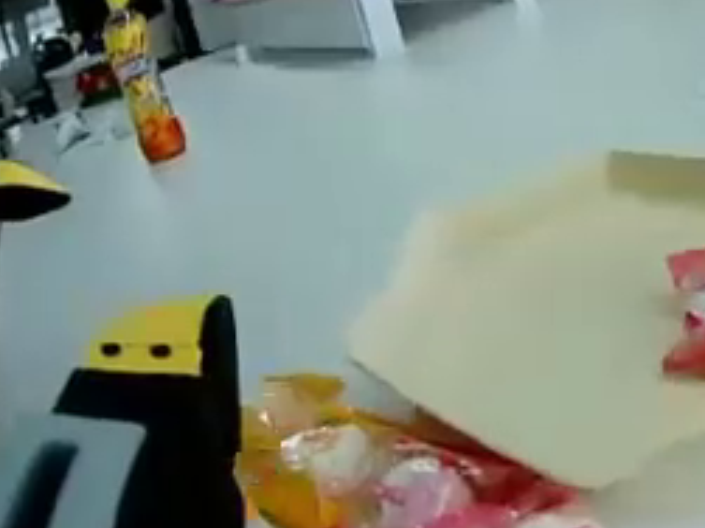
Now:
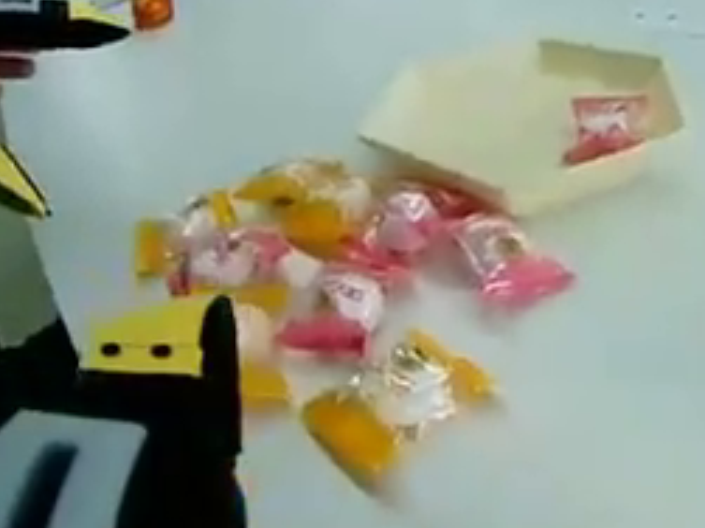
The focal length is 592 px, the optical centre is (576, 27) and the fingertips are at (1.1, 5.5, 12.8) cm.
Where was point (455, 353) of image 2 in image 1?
out of view
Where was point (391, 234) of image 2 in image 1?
out of view
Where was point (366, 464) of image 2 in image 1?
out of view
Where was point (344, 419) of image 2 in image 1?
out of view
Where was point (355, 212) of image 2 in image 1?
[344, 489]
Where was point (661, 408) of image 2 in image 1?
out of view
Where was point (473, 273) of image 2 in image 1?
out of view
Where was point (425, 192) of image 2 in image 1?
[450, 462]
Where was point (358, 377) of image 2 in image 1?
out of view
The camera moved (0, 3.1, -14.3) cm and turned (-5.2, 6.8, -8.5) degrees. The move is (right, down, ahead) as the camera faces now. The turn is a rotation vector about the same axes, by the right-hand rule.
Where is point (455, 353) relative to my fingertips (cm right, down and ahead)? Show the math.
Same point in image 1: out of view, so can't triangulate
Estimated depth ≈ 21.8 cm
Right of the camera ≈ -5.1 cm
Down from the camera ≈ 13.7 cm
Offset = (right, down, depth) - fingertips = (-5.1, 13.7, 21.8) - (1.1, 5.5, 12.8) = (-6.2, 8.2, 9.0) cm
Between the fingers? no
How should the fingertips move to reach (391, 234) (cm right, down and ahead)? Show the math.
Same point in image 1: out of view, so can't triangulate
Estimated depth ≈ 27.2 cm
Right of the camera ≈ -9.2 cm
Down from the camera ≈ 10.3 cm
Offset = (right, down, depth) - fingertips = (-9.2, 10.3, 27.2) - (1.1, 5.5, 12.8) = (-10.3, 4.8, 14.4) cm
Between the fingers? no
